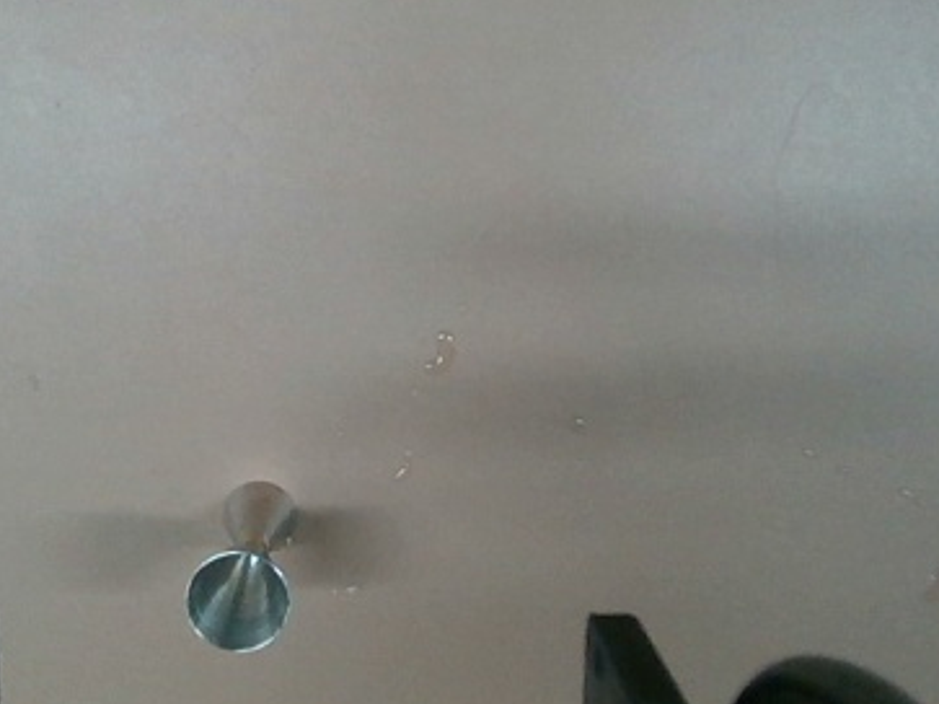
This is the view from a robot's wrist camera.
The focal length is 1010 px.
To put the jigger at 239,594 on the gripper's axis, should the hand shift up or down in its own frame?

down

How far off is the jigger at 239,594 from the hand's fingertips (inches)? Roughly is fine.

12

